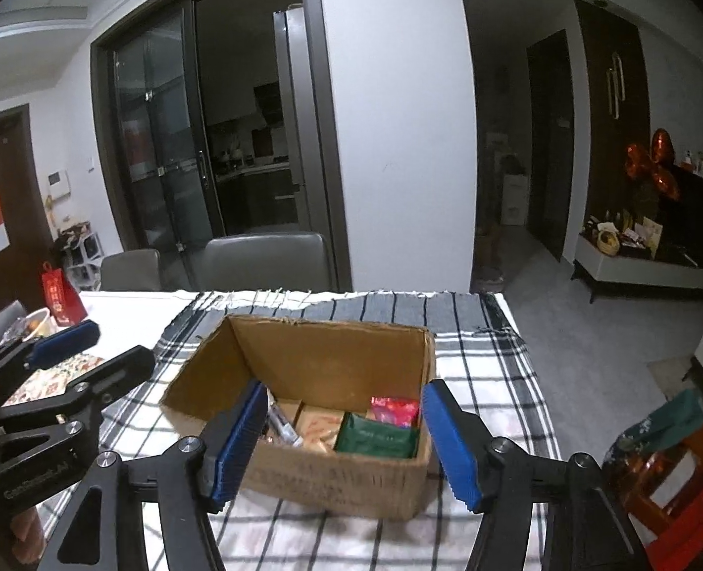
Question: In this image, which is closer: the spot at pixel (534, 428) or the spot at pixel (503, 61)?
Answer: spot at pixel (534, 428)

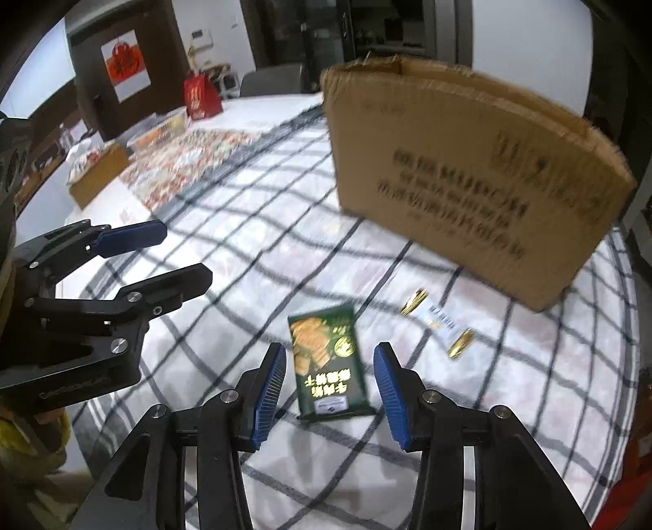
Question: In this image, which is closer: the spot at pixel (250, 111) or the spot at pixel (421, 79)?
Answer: spot at pixel (421, 79)

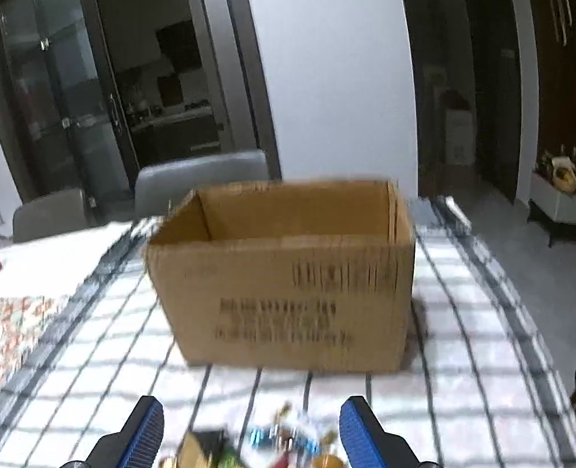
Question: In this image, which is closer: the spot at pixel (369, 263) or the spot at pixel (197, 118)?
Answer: spot at pixel (369, 263)

